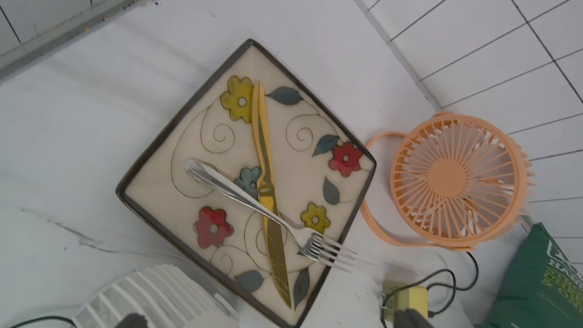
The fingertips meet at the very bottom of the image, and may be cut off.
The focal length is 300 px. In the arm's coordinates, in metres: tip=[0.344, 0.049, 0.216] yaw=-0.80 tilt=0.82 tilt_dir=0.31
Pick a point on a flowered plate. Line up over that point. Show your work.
Flowered plate: at (324, 164)
Where the gripper would land: (178, 275)
Gap right in the picture ~ 0.175 m
Gap up in the picture ~ 0.095 m
Picture right, in the arm's axes = (cos(yaw), sin(yaw)) = (cos(-0.80), sin(-0.80)) = (0.697, -0.717)
Picture up, in the arm's axes = (-sin(yaw), cos(yaw)) = (0.717, 0.697)
Move = gap right * picture right + gap up * picture up = 0.175 * (0.697, -0.717) + 0.095 * (0.717, 0.697) = (0.190, -0.059) m
New position = tip + move = (0.344, 0.049) + (0.190, -0.059) = (0.534, -0.010) m
Length of the move = sqrt(0.190**2 + (-0.059)**2) = 0.199 m
Lined up to begin with (within 0.02 m)? 0.199 >= 0.02, so no
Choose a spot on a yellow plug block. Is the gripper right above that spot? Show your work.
Yellow plug block: at (408, 299)
Where the gripper would land: (178, 275)
Gap right in the picture ~ 0.276 m
Gap up in the picture ~ -0.046 m
Picture right, in the arm's axes = (cos(yaw), sin(yaw)) = (cos(-0.80), sin(-0.80)) = (0.697, -0.717)
Picture up, in the arm's axes = (-sin(yaw), cos(yaw)) = (0.717, 0.697)
Move = gap right * picture right + gap up * picture up = 0.276 * (0.697, -0.717) + (-0.046) * (0.717, 0.697) = (0.159, -0.230) m
New position = tip + move = (0.344, 0.049) + (0.159, -0.230) = (0.503, -0.181) m
Length of the move = sqrt(0.159**2 + (-0.230)**2) = 0.280 m
Lined up (within 0.02 m)? 0.280 >= 0.02, so no
